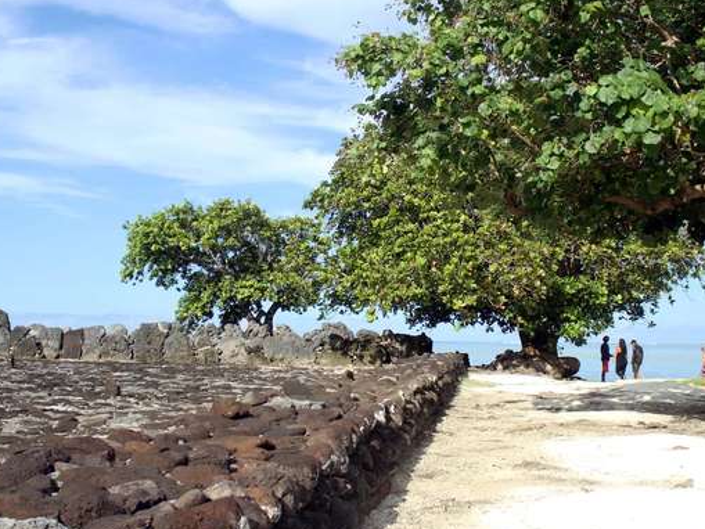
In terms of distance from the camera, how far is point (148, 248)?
36488mm

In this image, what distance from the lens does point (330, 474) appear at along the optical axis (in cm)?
595

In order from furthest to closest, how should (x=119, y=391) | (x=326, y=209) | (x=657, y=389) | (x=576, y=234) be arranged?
1. (x=326, y=209)
2. (x=657, y=389)
3. (x=576, y=234)
4. (x=119, y=391)

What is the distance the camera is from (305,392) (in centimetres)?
929

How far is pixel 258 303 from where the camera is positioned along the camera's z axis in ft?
119

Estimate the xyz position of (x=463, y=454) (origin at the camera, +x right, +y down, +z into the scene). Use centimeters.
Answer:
(121, 209, 1080)

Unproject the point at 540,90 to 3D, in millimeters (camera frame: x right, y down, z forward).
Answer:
(2455, -2264, 12902)

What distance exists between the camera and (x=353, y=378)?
13098mm

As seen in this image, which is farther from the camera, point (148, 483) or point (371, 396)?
point (371, 396)

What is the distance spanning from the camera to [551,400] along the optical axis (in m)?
18.2

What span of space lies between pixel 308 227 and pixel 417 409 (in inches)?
916

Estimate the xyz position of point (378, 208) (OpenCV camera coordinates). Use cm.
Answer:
(80, -169, 2988)

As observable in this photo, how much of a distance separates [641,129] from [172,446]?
6.82 meters

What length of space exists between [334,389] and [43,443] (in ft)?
16.5

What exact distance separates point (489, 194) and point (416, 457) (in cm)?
556

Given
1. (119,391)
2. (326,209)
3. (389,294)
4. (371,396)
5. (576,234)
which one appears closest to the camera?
(371,396)

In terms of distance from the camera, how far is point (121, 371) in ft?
57.0

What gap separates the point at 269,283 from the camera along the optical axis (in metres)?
34.1

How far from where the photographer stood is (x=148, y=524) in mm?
3752

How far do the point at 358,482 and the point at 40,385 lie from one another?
7.13 m

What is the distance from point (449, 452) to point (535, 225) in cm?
552

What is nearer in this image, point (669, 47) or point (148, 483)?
point (148, 483)

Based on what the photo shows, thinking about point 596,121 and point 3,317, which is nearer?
point 596,121
